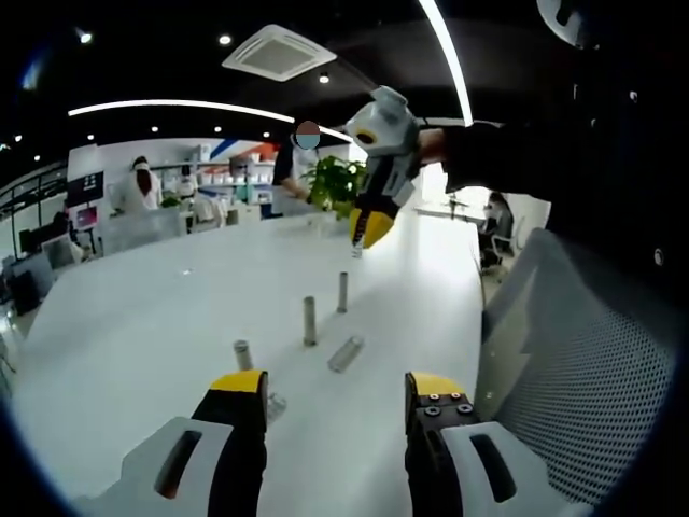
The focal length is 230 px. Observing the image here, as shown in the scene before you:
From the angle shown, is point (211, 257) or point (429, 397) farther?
point (211, 257)

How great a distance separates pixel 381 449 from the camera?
0.126 metres

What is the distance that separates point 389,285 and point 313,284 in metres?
0.141

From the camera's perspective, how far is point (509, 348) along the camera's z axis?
0.199 m

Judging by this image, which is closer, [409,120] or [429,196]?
[409,120]

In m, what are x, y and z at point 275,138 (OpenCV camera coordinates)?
(-1.575, -3.009, 4.607)

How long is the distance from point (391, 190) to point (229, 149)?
5189mm

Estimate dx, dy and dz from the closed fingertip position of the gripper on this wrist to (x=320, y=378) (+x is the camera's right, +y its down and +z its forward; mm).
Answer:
(-25, 49, 86)

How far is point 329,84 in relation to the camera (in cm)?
287.7

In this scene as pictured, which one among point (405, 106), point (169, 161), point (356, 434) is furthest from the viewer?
point (169, 161)

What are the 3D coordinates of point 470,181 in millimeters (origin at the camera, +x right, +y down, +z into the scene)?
(198, -131, 294)

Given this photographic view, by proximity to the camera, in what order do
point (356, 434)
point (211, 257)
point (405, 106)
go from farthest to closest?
1. point (211, 257)
2. point (405, 106)
3. point (356, 434)

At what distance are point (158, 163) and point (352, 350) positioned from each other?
197.24 inches

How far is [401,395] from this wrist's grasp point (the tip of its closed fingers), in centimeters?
10.0

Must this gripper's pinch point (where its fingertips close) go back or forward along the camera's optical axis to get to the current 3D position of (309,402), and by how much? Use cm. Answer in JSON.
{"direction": "forward", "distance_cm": 5.6}

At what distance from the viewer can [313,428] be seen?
14.6 centimetres

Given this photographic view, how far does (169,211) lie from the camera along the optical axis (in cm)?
94.5

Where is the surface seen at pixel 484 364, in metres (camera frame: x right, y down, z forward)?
(0.176, 0.121, 0.223)

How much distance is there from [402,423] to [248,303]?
0.933 feet

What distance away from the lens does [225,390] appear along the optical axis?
7.6cm

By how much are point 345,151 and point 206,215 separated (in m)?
3.737

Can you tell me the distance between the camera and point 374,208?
0.947 feet

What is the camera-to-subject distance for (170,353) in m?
0.200

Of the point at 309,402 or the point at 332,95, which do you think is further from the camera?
the point at 332,95

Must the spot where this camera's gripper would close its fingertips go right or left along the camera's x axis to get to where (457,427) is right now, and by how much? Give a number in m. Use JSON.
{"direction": "right", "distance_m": 0.034}

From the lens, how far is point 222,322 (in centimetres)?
28.0

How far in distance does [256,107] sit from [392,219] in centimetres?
459.8
